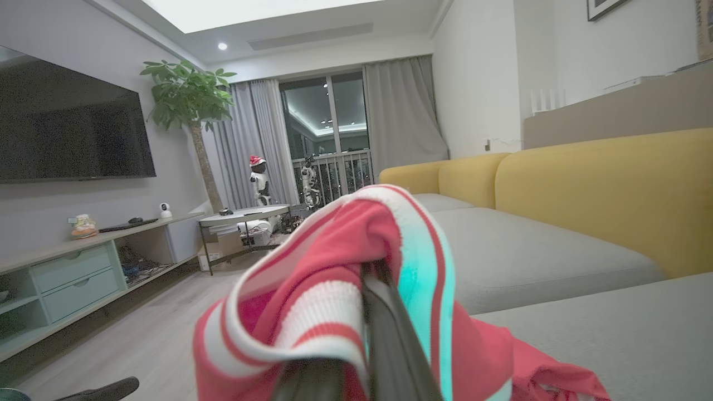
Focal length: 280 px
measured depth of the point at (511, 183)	155cm
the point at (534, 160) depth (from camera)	135cm
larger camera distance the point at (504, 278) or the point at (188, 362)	the point at (188, 362)
